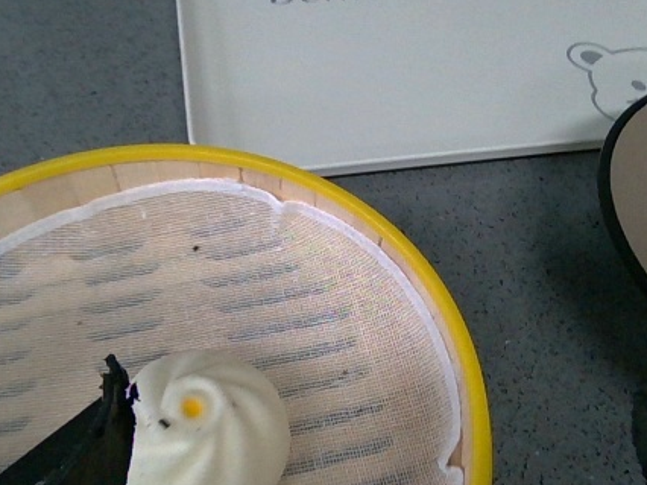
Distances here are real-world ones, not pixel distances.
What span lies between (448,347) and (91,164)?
0.151 meters

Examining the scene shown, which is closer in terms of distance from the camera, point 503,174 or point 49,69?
point 503,174

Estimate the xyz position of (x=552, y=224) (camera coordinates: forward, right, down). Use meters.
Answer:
(0.319, 0.120, -0.009)

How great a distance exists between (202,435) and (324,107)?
0.802 ft

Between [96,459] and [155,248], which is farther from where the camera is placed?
[155,248]

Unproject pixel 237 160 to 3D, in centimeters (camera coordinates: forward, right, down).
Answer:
(24.2, -3.4, -3.2)

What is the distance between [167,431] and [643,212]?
225 mm

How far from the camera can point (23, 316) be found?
0.231 m

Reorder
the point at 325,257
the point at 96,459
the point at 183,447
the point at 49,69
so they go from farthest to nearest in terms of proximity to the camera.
the point at 49,69, the point at 325,257, the point at 183,447, the point at 96,459

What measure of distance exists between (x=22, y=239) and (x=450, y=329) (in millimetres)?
169

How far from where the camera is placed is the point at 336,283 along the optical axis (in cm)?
24.4

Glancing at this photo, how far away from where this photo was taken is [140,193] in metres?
0.251

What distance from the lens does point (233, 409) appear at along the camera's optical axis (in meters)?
0.177

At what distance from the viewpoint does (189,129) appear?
1.081 feet

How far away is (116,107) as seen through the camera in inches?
14.11

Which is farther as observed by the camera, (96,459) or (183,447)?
(183,447)

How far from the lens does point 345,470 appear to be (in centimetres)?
20.0

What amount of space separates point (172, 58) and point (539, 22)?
0.265m

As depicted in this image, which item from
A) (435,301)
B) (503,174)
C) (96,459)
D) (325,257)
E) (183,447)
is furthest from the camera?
(503,174)

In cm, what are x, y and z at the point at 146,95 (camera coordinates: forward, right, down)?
(36.7, -10.6, -8.8)

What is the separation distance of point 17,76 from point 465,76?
0.916 ft

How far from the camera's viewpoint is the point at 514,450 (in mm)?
236

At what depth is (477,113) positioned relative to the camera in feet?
1.227
